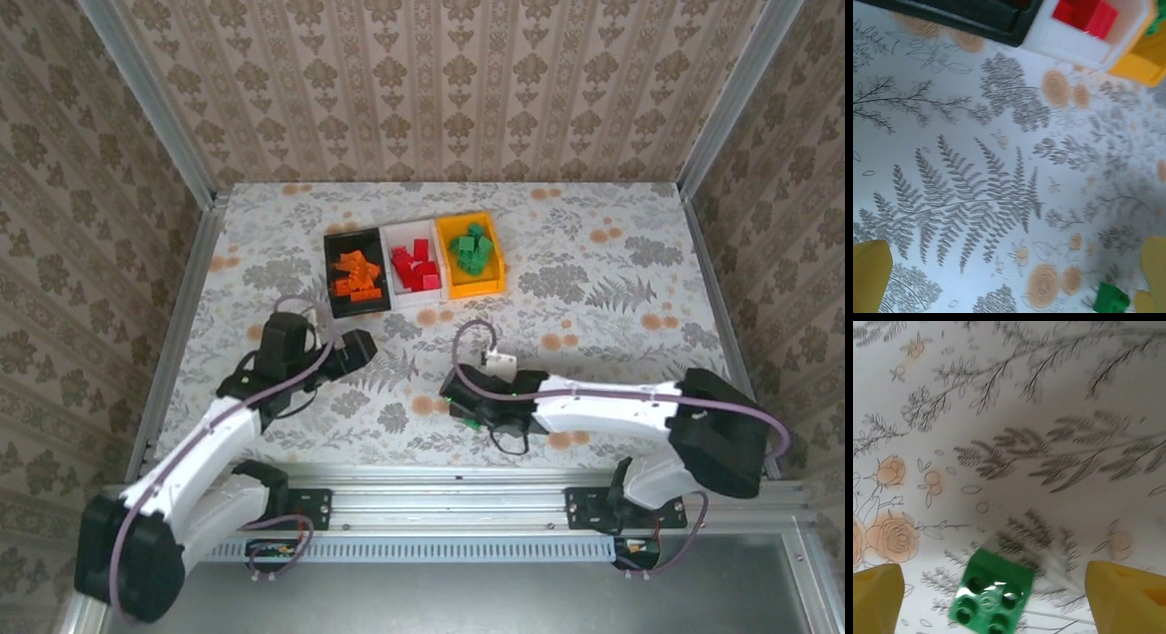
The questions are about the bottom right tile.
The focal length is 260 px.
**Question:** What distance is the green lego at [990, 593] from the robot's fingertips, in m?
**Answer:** 0.026

